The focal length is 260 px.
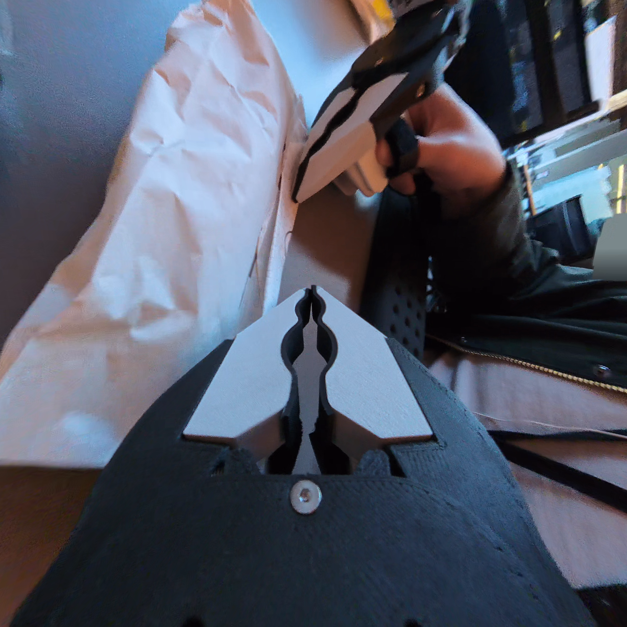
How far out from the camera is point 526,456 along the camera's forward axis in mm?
214

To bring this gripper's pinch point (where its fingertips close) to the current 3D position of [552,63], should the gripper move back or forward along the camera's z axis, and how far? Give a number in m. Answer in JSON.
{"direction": "forward", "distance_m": 0.534}

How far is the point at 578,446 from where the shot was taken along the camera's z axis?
0.21m

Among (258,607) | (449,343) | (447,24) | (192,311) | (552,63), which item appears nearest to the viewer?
(258,607)

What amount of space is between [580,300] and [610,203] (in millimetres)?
6555

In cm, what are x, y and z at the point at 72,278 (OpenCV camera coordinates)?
(-6.9, -1.0, 7.6)

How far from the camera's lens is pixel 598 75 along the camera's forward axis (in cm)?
243.9

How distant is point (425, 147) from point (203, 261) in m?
0.19

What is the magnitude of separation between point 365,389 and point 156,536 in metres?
0.06

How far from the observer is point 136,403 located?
0.09 m

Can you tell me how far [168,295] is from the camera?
3.56 inches

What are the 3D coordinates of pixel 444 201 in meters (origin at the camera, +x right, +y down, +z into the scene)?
(0.132, -0.112, 0.264)

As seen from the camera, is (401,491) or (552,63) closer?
(401,491)

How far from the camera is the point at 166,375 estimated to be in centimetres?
9.1

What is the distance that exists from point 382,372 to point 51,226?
128 millimetres

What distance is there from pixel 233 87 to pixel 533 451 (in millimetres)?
330

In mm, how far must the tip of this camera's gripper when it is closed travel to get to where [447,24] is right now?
193

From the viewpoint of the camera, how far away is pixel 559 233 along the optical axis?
1.38 meters

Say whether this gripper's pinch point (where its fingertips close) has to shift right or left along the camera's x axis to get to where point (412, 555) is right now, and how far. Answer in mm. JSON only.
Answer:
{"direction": "right", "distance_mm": 17}

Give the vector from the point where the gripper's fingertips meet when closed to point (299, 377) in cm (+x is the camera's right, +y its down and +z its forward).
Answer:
(-0.8, 5.6, 2.0)

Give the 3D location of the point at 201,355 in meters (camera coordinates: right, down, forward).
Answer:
(-0.043, 0.016, 0.102)

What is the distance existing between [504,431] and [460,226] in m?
0.20

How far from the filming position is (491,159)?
0.21 meters

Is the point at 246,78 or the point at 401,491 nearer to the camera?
the point at 401,491

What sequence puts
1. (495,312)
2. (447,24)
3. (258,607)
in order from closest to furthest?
(258,607) → (447,24) → (495,312)

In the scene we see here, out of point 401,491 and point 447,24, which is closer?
point 401,491

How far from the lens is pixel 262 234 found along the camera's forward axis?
0.15 metres
